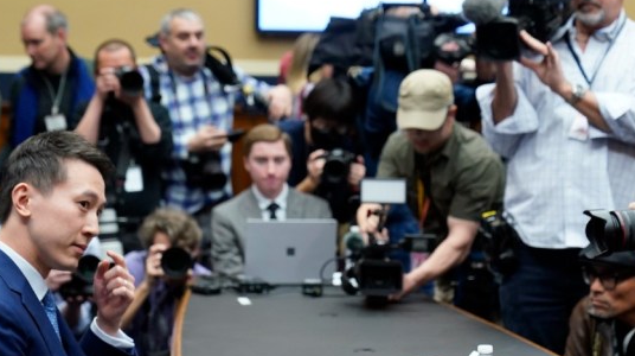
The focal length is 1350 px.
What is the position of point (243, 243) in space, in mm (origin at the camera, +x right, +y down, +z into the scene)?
(-261, 233, 4810)

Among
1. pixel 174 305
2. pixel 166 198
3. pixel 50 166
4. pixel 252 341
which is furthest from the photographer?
pixel 166 198

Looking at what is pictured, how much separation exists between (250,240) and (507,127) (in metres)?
1.16

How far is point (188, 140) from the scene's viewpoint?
5292 mm

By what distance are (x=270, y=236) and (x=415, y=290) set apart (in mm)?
536

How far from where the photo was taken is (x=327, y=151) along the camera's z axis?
5241 mm

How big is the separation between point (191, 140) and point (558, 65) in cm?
202

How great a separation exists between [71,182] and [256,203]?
254 centimetres

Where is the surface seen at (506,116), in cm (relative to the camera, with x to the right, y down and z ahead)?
(54, -17, 383)

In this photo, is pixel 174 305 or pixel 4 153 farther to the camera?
pixel 4 153

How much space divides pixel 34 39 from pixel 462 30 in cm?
225

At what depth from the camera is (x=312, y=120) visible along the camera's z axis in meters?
5.30

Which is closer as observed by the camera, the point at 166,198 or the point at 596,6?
the point at 596,6

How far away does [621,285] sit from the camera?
3.71m

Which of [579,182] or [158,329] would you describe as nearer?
[579,182]

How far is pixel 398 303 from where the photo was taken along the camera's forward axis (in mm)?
4200

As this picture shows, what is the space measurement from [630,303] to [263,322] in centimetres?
103

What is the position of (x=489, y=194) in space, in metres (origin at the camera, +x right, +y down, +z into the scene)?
(0.57, 0.05, 4.46)

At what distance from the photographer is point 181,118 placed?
17.9 ft

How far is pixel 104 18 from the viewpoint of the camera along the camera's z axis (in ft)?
25.4

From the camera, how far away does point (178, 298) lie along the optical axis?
14.7 feet

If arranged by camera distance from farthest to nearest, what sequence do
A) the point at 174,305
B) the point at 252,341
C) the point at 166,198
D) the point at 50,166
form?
1. the point at 166,198
2. the point at 174,305
3. the point at 252,341
4. the point at 50,166

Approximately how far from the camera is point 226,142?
5.35 m
